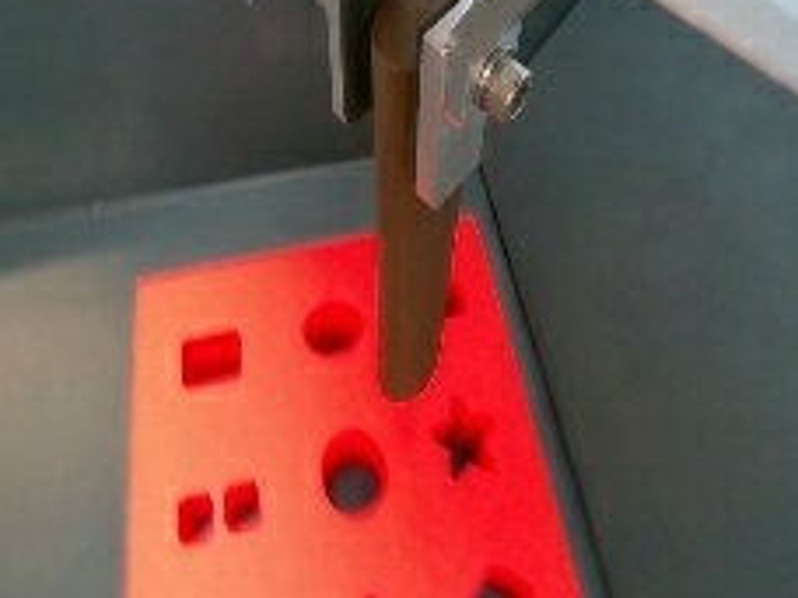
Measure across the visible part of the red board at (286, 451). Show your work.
Real size ≈ 23.1 cm
Edge pixels: (131, 451), (540, 451)
Size in the image = 540 - 131 = 409 px
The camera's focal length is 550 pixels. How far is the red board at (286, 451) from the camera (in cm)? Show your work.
Distance from the camera = focal length * real size / size in the image = 550 * 23.1 / 409 = 31.1 cm
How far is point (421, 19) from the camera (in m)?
0.14
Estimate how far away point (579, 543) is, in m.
0.34
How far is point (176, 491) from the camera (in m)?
0.29
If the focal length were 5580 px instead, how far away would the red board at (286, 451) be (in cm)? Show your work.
Distance from the camera = focal length * real size / size in the image = 5580 * 23.1 / 409 = 315.2 cm
